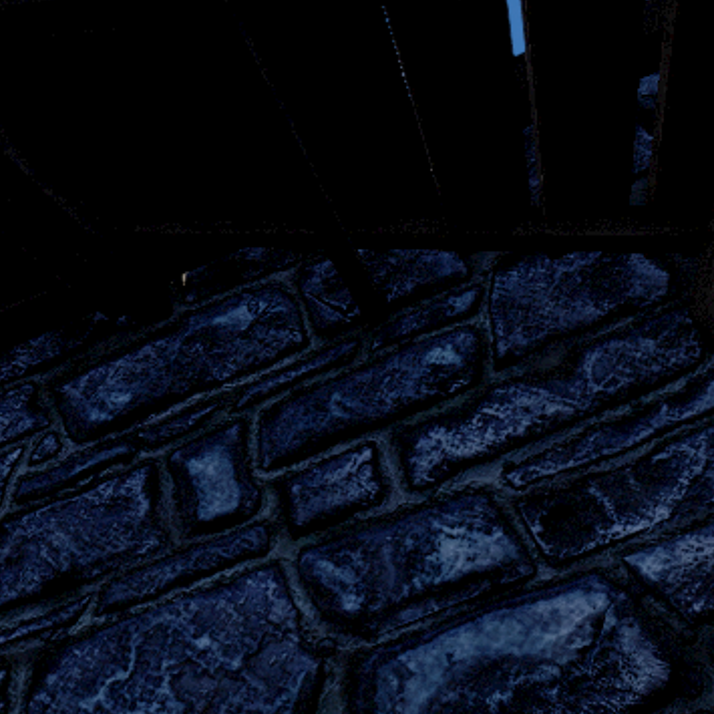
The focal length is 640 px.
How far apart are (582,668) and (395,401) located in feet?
4.36

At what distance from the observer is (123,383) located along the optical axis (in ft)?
11.1

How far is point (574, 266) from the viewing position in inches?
113

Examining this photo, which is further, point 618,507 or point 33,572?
point 33,572

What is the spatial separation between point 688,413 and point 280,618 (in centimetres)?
181

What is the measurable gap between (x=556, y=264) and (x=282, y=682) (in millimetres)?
2114

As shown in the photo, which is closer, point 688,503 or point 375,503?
point 688,503

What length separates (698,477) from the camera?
2.23 meters

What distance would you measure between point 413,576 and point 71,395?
2.02m

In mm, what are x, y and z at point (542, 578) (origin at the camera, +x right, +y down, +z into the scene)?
(690, 825, 2246)

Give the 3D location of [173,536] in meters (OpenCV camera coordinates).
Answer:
(-0.77, 0.79, 2.86)

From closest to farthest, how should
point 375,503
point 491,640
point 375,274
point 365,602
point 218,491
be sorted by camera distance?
point 491,640
point 365,602
point 375,503
point 218,491
point 375,274

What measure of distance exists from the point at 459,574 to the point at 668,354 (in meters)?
1.24

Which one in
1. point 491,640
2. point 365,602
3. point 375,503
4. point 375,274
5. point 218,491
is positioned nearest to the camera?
point 491,640

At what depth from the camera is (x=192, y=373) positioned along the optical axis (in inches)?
129

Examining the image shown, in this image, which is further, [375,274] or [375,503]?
[375,274]

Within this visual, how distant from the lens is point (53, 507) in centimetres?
315

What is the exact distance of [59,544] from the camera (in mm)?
3032

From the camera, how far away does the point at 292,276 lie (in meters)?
3.38

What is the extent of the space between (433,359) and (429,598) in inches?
41.3

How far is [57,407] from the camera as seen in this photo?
345 cm

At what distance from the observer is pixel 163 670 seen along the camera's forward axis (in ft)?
8.42

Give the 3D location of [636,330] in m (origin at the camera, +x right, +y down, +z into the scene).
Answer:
(1.19, -0.11, 2.62)
